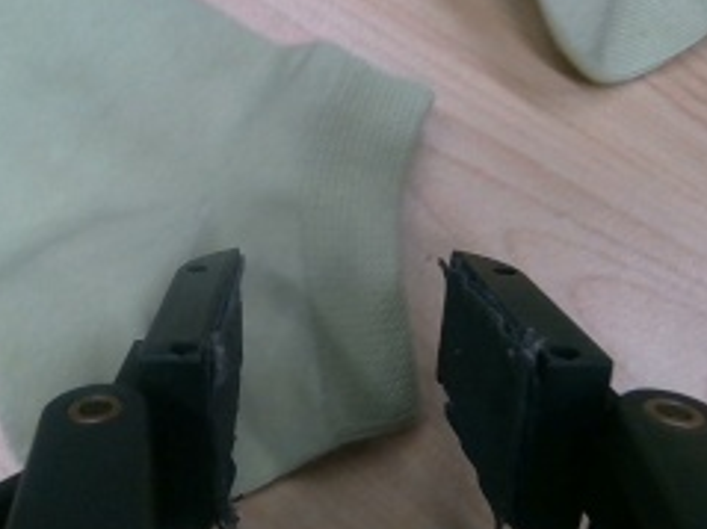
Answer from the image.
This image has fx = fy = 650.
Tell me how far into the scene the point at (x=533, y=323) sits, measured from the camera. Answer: Roughly 7.9 centimeters.
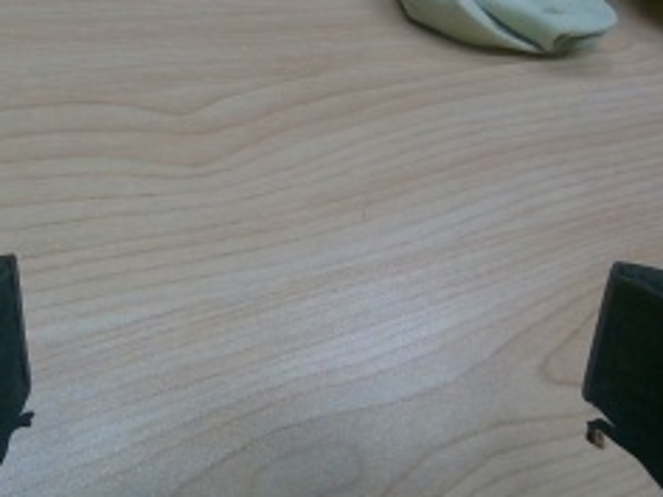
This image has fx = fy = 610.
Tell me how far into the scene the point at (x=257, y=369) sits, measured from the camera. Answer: Roughly 13.5 centimeters.
